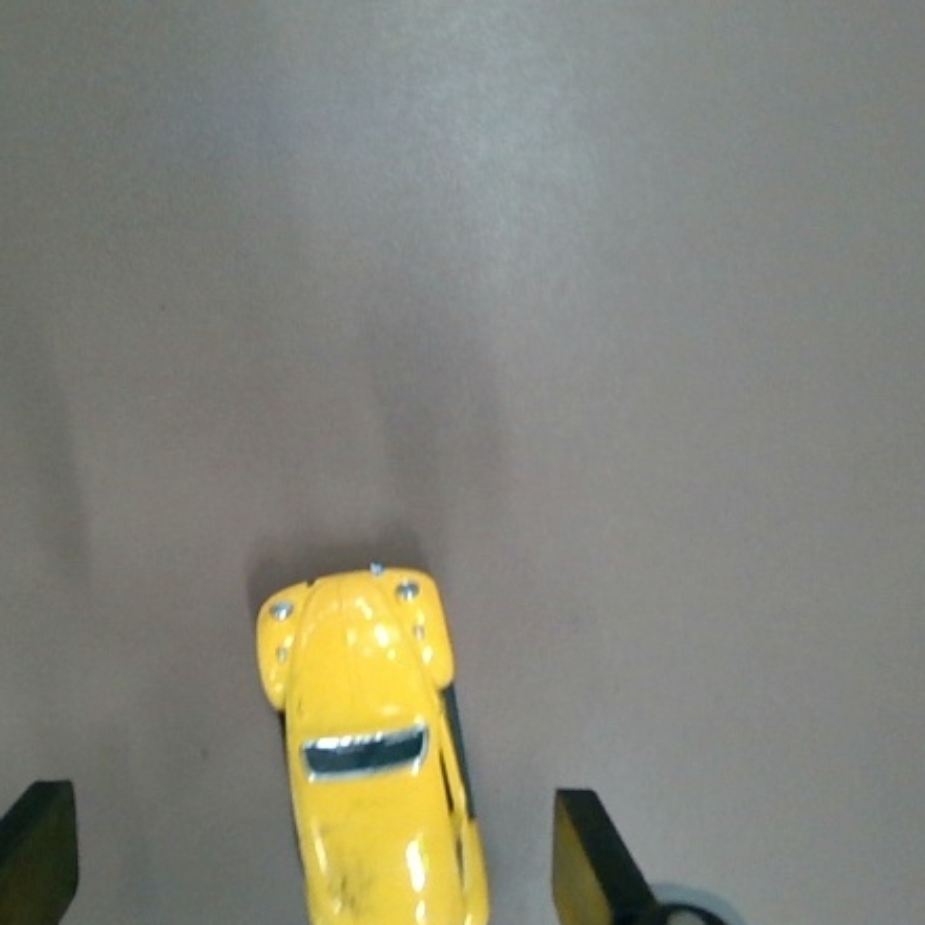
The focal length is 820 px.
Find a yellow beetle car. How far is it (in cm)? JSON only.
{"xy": [354, 646], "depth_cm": 18.8}
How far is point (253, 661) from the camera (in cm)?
21.4
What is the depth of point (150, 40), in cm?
19.8
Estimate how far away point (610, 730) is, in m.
0.216
